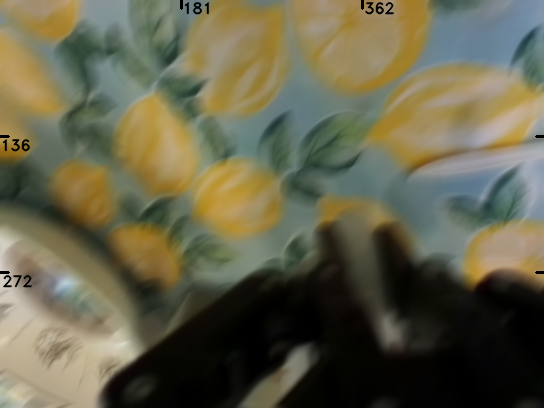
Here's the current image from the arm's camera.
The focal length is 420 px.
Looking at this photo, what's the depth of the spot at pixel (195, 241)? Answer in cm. I'd estimate 37.7 cm.
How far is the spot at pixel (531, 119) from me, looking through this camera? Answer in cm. 22.3 cm from the camera.
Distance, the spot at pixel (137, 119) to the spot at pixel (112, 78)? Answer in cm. Roughly 3.3 cm.
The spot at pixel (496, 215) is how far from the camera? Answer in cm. 26.2 cm.
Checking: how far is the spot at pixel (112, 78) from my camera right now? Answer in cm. 30.8 cm from the camera.
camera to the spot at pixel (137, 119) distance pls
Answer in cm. It's 32.0 cm away.
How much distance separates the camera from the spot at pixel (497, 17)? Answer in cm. 20.2 cm from the camera.
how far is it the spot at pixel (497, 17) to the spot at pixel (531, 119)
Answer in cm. 5.9 cm
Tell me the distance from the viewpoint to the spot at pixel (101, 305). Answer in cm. Roughly 35.3 cm.
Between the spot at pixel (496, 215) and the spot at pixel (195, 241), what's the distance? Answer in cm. That's roughly 24.3 cm.
